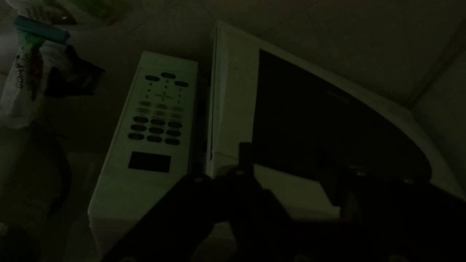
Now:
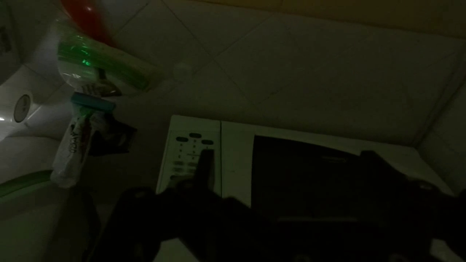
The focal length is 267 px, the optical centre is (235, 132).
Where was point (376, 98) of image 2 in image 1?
[374, 47]
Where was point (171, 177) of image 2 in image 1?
[134, 117]
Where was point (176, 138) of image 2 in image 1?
[145, 76]
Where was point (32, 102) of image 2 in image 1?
out of view
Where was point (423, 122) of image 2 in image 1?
[422, 79]
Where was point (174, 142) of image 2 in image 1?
[142, 80]
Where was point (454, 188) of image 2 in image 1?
[444, 150]
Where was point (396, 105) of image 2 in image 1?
[395, 57]
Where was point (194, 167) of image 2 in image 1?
[163, 109]
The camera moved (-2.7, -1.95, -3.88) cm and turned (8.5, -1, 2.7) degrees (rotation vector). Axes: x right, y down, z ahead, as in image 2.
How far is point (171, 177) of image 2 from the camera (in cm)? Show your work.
In image 1: (134, 117)
Lens distortion: small
With the camera's turn undone = (134, 117) rotated by (-8.5, 1, -2.7) degrees = (139, 161)
Parallax in x = 139 - 171 = -32 px
Pixels from centre = 139 - 235 = -96 px
Depth = (focal length · move right - pixels from centre · move ahead) / parallax = (267 · (-2.7) - (-96) · (-3.88)) / (-32) = (-720.9 - 372.48) / (-32) = -1093.38 / (-32) = 34.2 cm
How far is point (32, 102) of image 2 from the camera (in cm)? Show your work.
In image 1: out of view, so can't triangulate
Depth by eye ≈ 42.8 cm
